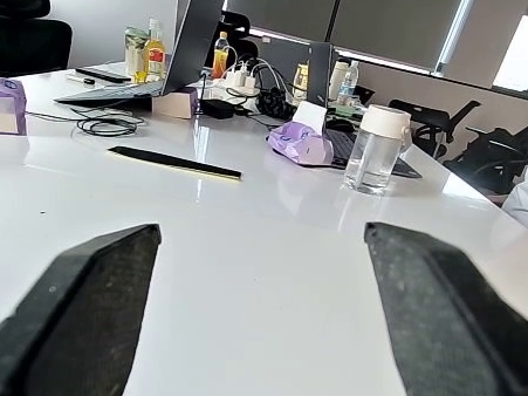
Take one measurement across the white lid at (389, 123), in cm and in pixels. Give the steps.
Actual size: about 7.8 cm
Opposite edges: (364, 116), (408, 128)
Size in the image = sqrt((408 - 364)^2 + (128 - 116)^2) = 46 px
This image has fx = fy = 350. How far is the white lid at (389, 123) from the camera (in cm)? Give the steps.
Distance from the camera = focal length * actual size / size in the image = 350 * 7.8 / 46 = 59.3 cm
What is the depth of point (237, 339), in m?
0.282
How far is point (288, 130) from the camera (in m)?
0.755
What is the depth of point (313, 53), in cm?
91.5
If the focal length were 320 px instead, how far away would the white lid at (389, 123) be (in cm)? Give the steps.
Distance from the camera = focal length * actual size / size in the image = 320 * 7.8 / 46 = 54.3 cm
